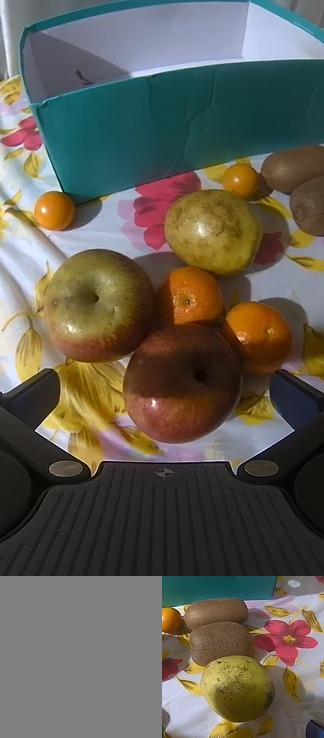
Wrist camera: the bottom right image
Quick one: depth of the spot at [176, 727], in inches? Approximately 8 inches.
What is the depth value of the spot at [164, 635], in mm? The depth is 250 millimeters.
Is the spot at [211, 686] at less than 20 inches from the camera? yep
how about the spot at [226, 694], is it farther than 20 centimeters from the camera nope
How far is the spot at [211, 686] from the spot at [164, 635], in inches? They're about 5 inches apart.
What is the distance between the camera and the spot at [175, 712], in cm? The depth is 20 centimeters.
